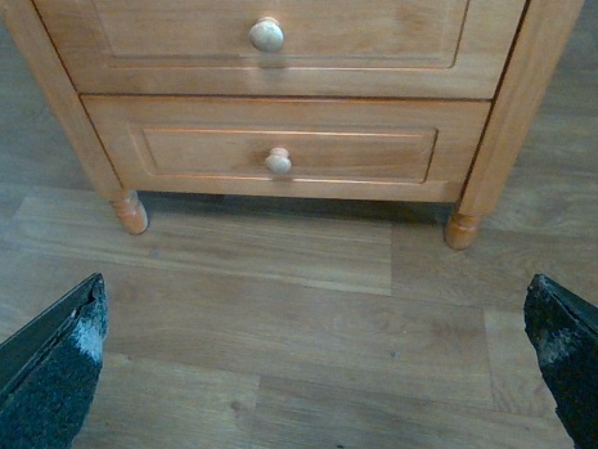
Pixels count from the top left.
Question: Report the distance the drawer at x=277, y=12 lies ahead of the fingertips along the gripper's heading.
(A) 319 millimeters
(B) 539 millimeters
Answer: A

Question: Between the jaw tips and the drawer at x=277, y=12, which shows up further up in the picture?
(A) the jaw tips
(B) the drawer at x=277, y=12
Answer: B

